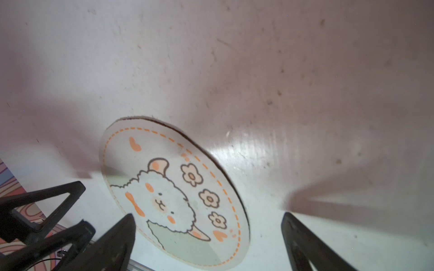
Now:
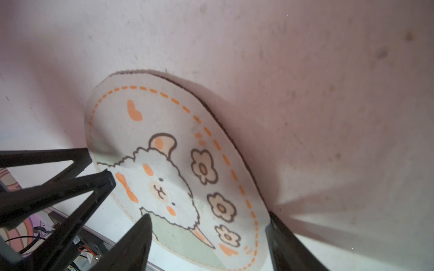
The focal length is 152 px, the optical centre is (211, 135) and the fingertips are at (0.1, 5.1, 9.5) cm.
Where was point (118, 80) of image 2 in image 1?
[121, 123]
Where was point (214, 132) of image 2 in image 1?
[193, 151]
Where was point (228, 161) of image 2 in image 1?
[206, 166]
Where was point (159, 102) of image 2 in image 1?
[151, 137]
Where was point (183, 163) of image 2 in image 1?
[176, 176]
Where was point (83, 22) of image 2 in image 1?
[95, 89]
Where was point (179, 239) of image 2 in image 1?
[180, 245]
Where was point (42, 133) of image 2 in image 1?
[66, 165]
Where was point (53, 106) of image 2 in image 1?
[74, 144]
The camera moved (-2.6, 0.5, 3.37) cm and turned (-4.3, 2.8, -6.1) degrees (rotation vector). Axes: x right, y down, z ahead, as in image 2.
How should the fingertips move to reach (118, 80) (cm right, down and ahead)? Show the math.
Match in image 1: (121, 123)
Lens distortion: small, but non-square pixels can throw off triangulation
Depth ≈ 10.1 cm
Right of the camera ≈ -6.2 cm
Down from the camera ≈ -3.4 cm
Offset = (right, down, depth) - fingertips = (-6.2, -3.4, 10.1) - (0.1, 5.1, 9.5) = (-6.3, -8.5, 0.6) cm
Between the fingers? no
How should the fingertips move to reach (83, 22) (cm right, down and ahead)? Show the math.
Match in image 1: (95, 89)
Lens distortion: small, but non-square pixels can throw off triangulation
Depth ≈ 9.5 cm
Right of the camera ≈ -8.0 cm
Down from the camera ≈ -6.5 cm
Offset = (right, down, depth) - fingertips = (-8.0, -6.5, 9.5) - (0.1, 5.1, 9.5) = (-8.1, -11.6, 0.0) cm
Between the fingers? no
